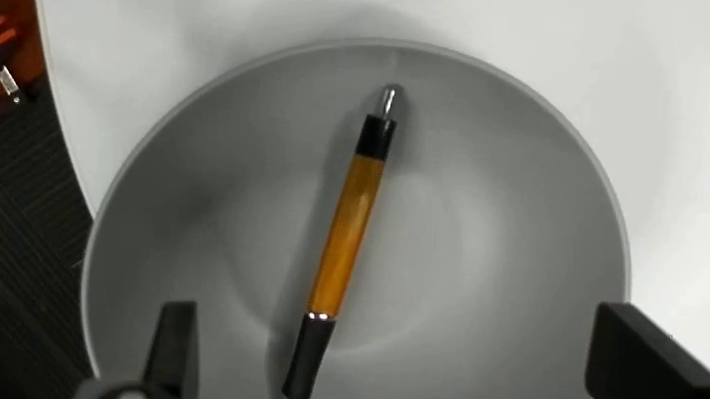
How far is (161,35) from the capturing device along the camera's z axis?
0.256 meters

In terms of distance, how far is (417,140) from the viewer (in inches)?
10.82

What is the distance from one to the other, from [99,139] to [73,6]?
0.047 m

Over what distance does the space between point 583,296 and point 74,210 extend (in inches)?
35.89

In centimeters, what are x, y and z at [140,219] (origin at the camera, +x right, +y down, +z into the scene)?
(-6.9, 0.6, 22.7)

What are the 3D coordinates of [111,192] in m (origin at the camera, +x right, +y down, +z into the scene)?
(-0.071, -0.002, 0.205)

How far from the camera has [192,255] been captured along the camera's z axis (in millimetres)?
265

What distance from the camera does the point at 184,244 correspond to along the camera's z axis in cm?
25.9

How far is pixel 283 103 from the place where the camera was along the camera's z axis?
24.4 cm

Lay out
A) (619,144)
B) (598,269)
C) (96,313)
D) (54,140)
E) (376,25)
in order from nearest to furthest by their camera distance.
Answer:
(96,313), (598,269), (376,25), (619,144), (54,140)

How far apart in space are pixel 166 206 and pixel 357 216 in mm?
69

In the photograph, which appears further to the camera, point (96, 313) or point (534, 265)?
point (534, 265)

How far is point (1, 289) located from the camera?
1.041m

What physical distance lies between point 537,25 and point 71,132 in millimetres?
173

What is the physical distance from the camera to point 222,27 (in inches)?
10.23

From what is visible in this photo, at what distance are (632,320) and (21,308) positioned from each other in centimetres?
107.2

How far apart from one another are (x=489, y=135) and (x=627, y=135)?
67 mm

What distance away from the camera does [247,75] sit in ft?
0.684

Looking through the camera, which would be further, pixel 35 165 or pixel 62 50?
pixel 35 165

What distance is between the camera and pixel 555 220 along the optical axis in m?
0.257

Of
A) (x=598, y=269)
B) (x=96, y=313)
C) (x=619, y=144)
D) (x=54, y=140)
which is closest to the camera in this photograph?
(x=96, y=313)

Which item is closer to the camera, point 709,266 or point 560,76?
point 560,76

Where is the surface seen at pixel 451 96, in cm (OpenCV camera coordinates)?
(3.1, -3.4, 24.9)
